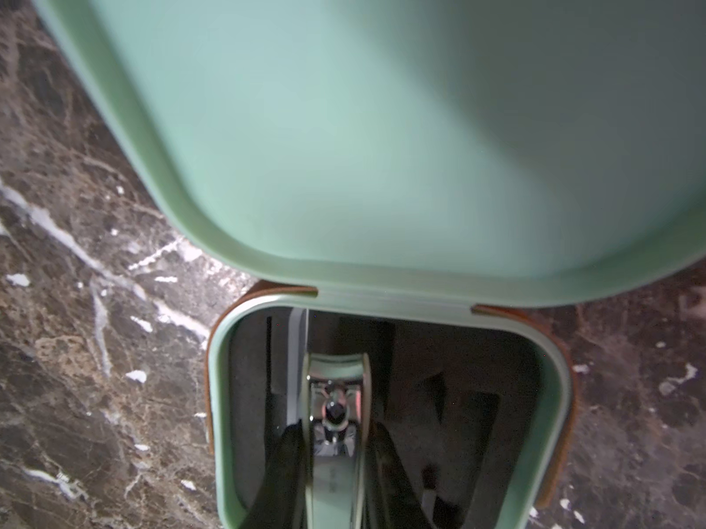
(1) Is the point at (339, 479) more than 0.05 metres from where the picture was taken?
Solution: Yes.
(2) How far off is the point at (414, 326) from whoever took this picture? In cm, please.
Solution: 9.0 centimetres.
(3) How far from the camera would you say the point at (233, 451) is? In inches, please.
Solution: 4.0 inches.
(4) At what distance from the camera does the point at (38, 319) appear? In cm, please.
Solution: 10.6 centimetres.
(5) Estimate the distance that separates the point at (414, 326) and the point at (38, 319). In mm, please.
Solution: 142 millimetres.
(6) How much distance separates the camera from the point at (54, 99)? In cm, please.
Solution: 8.5 centimetres.
